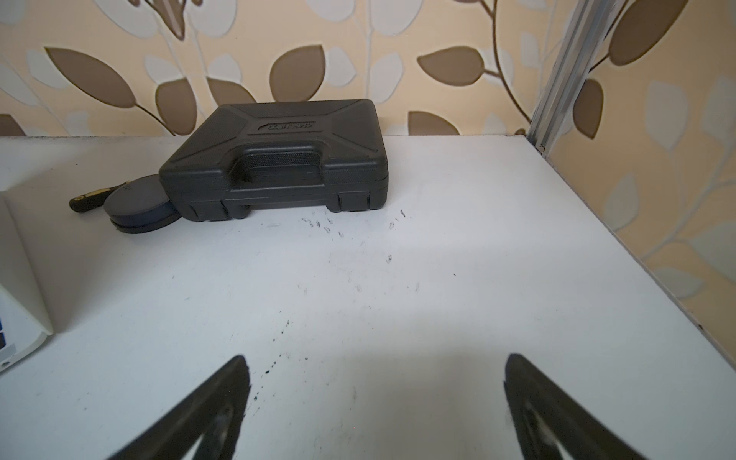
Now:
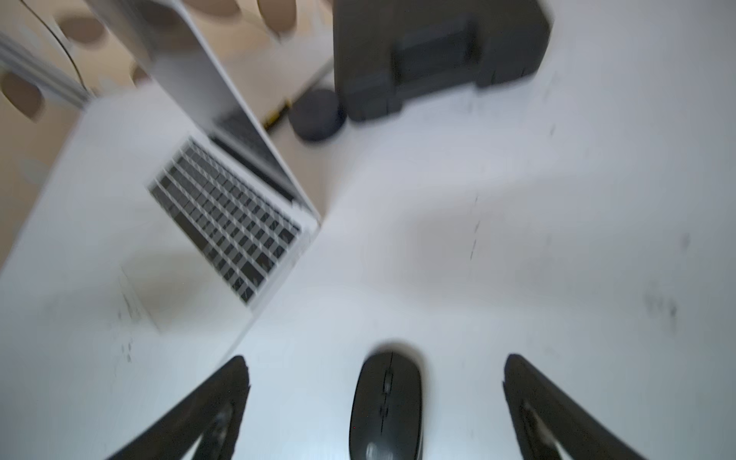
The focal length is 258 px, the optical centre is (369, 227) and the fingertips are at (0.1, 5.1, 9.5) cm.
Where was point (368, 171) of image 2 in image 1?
[171, 274]
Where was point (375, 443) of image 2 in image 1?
out of view
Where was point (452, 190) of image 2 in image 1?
[260, 313]
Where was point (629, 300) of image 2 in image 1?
out of view
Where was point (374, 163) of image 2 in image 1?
[185, 266]
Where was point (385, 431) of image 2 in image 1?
out of view
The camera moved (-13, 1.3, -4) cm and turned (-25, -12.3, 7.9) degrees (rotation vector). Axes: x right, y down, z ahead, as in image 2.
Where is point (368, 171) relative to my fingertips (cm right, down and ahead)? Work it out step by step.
Same point in image 1: (171, 274)
Lens distortion: small
With the camera's turn undone = (171, 274) rotated by (25, 12.3, -7.9) degrees = (248, 181)
Parallax in x = 248 - 368 = -120 px
Pixels from centre = 248 - 369 = -121 px
Depth = (focal length * move right - pixels from centre * move ahead) / parallax = (258 * (-13) - (-121) * (-4)) / (-120) = (-3354 - 484) / (-120) = -3838 / (-120) = 32.0 cm
Right of the camera ≈ -0.1 cm
Down from the camera ≈ -6.5 cm
From the fingertips = (right, down, depth) - fingertips = (-0.1, -6.5, 32.0) - (0.1, 5.1, 9.5) = (-0.2, -11.6, 22.5) cm
Is that point where the fingertips would close? no
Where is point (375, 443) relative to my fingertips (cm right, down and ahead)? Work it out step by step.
Same point in image 1: out of view, so can't triangulate
Estimated depth ≈ 19.5 cm
Right of the camera ≈ 0.5 cm
Down from the camera ≈ 15.2 cm
From the fingertips = (right, down, depth) - fingertips = (0.5, 15.2, 19.5) - (0.1, 5.1, 9.5) = (0.4, 10.1, 10.0) cm
Is that point where the fingertips would close? no
